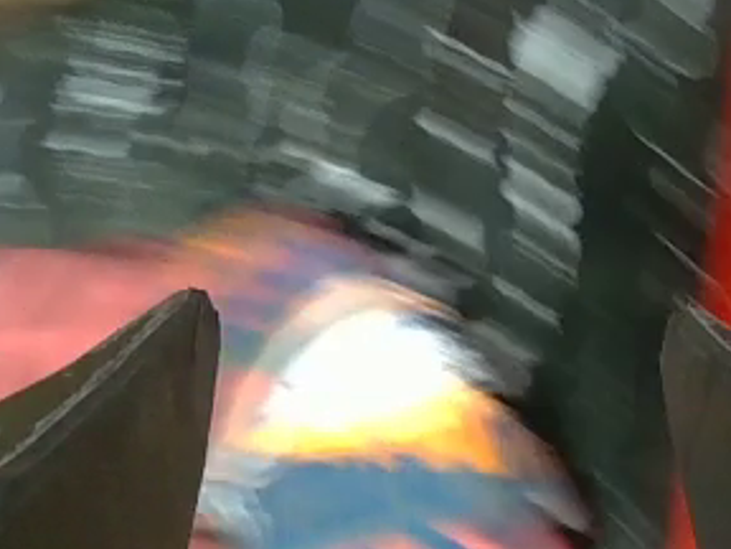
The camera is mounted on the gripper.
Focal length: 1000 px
Tell me: pixel (349, 489) or pixel (204, 163), which is nearer the camera?
pixel (349, 489)

I'd like the distance from the camera to pixel (470, 435).
0.327 m

What is the true 3D distance from pixel (204, 163) to pixel (69, 240)?
0.067 m

Give me the range from the camera to pixel (491, 80).
0.394 m

What's the 3D distance pixel (470, 435) to pixel (491, 80)?
0.147 m

